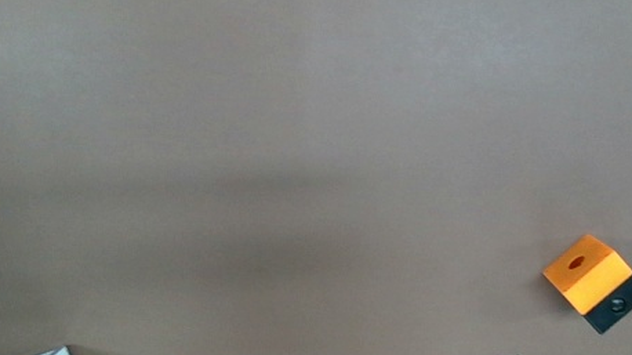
Give your best guess for how wide the orange-yellow button is. Measure in inches. A rough figure will do. Return JSON.
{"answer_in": 3}

